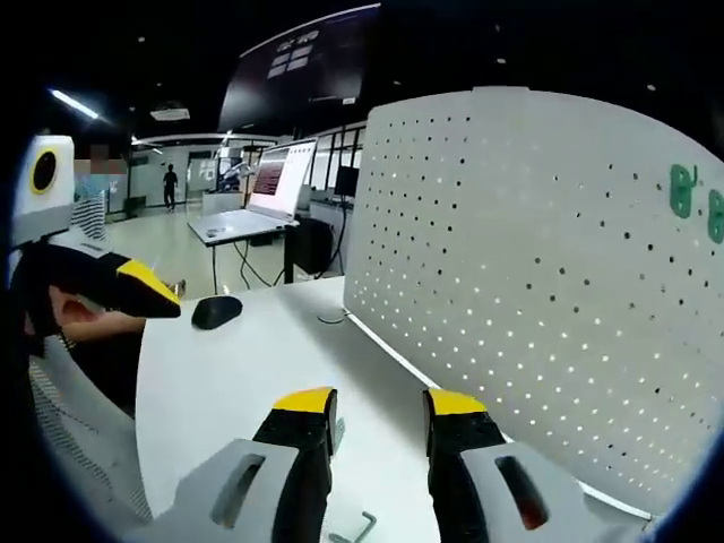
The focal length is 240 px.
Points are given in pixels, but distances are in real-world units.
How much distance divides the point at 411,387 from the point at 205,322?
333 millimetres

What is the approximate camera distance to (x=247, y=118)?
544mm

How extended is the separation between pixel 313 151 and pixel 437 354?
57.0cm

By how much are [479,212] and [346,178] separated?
8.517 feet

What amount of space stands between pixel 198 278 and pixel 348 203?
188.8cm

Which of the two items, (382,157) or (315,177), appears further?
(315,177)

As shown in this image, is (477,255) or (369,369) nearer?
(477,255)

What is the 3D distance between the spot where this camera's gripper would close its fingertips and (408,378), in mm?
204

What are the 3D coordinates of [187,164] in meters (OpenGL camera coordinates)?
(-4.298, 2.580, -3.724)

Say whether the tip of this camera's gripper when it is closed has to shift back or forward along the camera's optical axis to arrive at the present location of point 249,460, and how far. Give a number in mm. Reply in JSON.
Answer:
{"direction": "back", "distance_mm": 83}

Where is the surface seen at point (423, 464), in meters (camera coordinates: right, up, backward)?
(0.048, -0.189, -0.185)

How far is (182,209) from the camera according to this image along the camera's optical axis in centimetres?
392.9

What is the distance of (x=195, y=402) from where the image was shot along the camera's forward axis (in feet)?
0.627

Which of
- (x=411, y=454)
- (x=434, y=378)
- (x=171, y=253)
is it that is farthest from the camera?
(x=171, y=253)

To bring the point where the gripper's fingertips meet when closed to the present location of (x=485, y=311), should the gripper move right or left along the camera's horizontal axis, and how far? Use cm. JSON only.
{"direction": "right", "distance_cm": 10.2}

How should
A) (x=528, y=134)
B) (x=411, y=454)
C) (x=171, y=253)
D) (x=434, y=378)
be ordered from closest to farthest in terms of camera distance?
(x=528, y=134), (x=411, y=454), (x=434, y=378), (x=171, y=253)

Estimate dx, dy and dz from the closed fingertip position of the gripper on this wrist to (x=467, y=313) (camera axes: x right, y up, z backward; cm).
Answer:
(8.9, 1.6, -11.8)

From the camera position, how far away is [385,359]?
0.342 m

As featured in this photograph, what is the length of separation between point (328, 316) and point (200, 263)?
2.822 metres

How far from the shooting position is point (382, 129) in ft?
1.016

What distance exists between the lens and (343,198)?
2.737 metres

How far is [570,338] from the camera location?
0.511 feet

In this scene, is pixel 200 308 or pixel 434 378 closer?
pixel 434 378

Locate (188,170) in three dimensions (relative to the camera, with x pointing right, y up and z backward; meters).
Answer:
(-4.282, 2.456, -3.798)

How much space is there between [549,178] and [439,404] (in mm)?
200

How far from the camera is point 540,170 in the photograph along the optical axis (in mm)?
161

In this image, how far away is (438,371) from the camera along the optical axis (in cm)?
28.5
